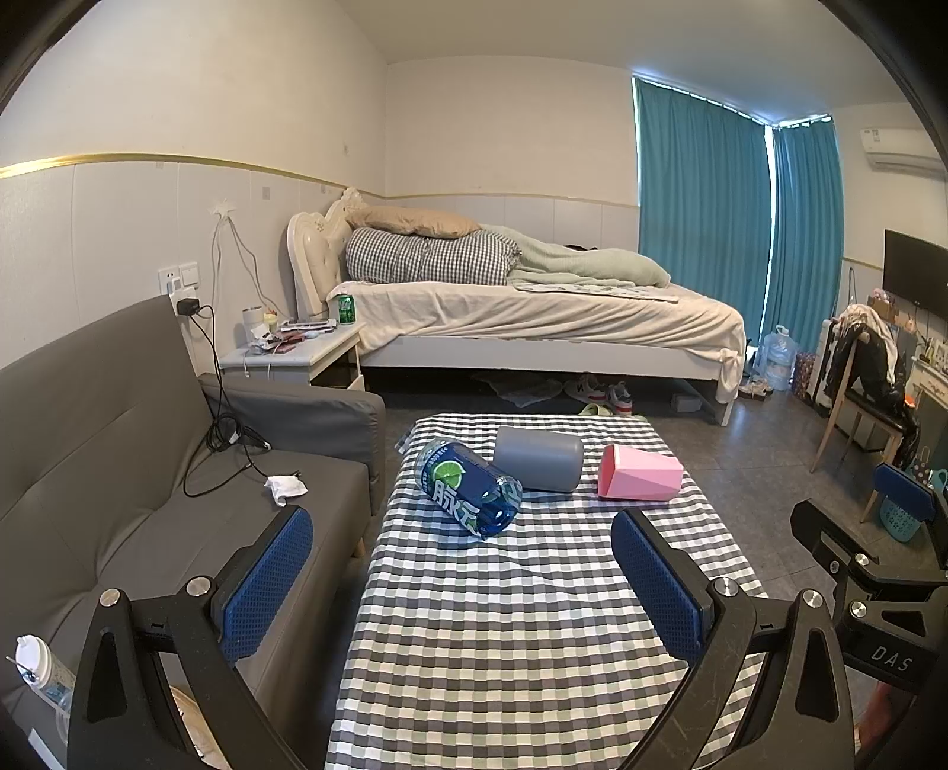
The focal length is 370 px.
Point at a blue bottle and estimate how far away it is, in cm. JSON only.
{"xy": [455, 477], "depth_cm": 36.0}
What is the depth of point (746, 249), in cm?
240.9
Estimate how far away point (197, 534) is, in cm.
56.3
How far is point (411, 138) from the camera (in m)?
2.346
